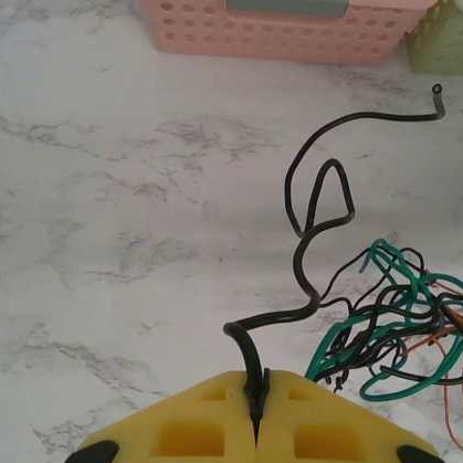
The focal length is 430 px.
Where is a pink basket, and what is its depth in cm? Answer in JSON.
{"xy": [187, 27], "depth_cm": 31.6}
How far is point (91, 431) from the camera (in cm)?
28.5
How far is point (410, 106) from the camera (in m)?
0.363
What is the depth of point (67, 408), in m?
0.287
